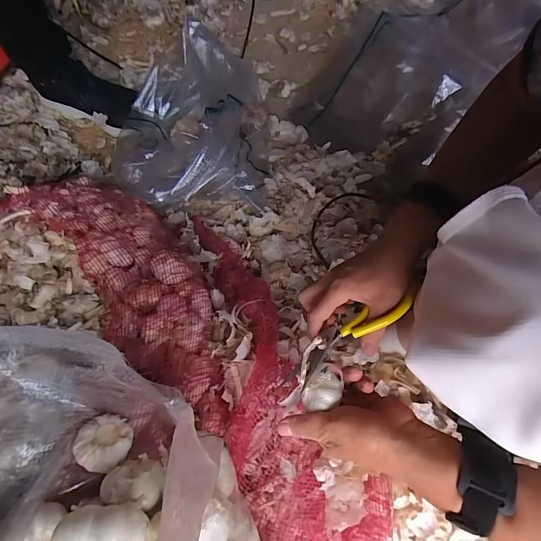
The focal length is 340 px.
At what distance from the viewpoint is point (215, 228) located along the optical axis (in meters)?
0.65

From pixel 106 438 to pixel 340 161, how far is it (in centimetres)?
62.0

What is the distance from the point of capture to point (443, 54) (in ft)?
2.35

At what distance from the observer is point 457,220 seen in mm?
206

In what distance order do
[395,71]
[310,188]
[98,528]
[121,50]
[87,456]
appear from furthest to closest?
[121,50] → [395,71] → [310,188] → [87,456] → [98,528]

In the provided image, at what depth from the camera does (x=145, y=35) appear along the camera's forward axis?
33.14 inches

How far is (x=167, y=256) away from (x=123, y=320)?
4.25 inches

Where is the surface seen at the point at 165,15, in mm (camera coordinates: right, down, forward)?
(-266, -648, 871)

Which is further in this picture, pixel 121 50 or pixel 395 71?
pixel 121 50

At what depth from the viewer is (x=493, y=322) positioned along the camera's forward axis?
6.49 inches

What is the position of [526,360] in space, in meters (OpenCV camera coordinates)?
(0.114, 0.040, 0.153)

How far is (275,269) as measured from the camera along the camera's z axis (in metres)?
0.61

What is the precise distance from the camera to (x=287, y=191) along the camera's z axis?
26.39 inches

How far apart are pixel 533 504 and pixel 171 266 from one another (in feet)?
1.44

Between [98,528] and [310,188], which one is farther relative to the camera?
[310,188]

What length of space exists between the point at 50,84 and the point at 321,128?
558 mm

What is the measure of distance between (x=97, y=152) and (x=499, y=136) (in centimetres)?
74.4

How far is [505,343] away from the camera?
0.16 metres

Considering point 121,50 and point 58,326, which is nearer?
point 58,326

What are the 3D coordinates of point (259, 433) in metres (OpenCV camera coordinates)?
(-0.014, 0.219, 0.460)

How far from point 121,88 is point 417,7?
2.363ft

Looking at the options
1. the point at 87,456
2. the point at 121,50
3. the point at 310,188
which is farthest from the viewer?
the point at 121,50

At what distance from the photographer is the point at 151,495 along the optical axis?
0.29 m
